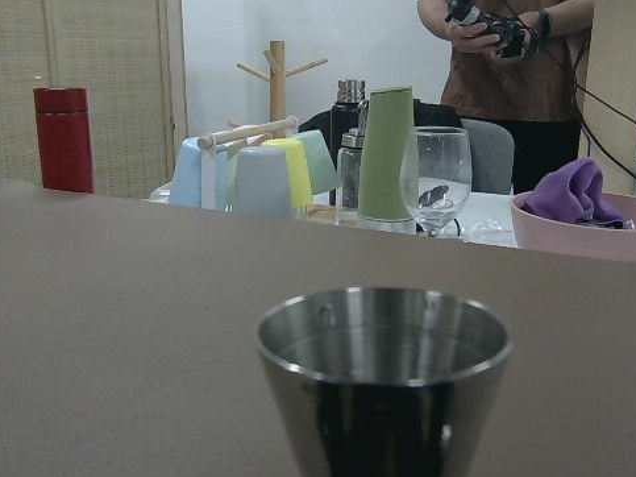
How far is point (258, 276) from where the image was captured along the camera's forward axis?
483 millimetres

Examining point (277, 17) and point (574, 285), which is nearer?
point (574, 285)

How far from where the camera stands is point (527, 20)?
1355 millimetres

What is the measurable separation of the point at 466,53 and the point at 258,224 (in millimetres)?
1068

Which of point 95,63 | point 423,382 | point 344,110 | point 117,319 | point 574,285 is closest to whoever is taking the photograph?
point 423,382

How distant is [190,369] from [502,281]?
0.823 feet

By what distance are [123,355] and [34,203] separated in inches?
16.02

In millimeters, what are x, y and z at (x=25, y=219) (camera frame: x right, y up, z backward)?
(-298, 20, -630)

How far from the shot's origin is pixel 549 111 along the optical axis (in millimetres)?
1438

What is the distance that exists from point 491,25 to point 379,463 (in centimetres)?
129.6

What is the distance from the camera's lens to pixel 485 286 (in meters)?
0.46

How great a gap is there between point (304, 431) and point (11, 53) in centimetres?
154.0

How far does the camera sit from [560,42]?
1392mm

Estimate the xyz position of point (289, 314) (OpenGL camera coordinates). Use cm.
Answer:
(-0.9, -2.3, -19.2)

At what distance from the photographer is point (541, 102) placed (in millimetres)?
1437

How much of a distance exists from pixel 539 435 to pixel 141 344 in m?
0.23

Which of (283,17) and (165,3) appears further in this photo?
(283,17)

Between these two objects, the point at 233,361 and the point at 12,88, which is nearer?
the point at 233,361

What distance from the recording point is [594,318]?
1.341 feet

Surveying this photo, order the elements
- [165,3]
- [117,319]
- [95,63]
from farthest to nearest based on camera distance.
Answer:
[165,3]
[95,63]
[117,319]

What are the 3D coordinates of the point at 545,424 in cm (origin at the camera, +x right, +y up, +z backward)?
(10.9, -8.9, -29.5)

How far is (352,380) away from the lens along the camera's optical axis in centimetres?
14.2

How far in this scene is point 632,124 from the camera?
1015 millimetres
